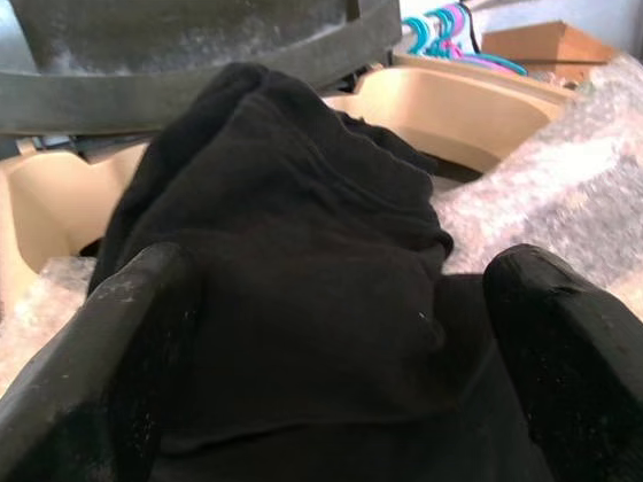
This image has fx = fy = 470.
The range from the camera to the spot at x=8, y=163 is 382 mm.
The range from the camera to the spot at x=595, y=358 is 64 mm.
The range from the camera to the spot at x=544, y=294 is 77 mm.
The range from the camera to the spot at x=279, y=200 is 130 mm.
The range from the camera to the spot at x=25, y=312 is 190 mm.
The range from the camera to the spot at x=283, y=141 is 141 mm.
